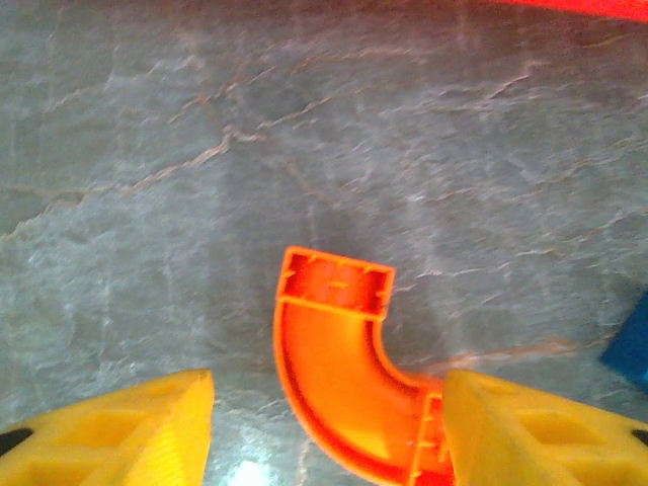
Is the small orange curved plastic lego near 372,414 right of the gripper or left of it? Hmm, right.
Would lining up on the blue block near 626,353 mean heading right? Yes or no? yes
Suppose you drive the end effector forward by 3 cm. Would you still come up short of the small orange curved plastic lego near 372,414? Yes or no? no
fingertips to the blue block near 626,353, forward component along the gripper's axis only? 26 mm or so.
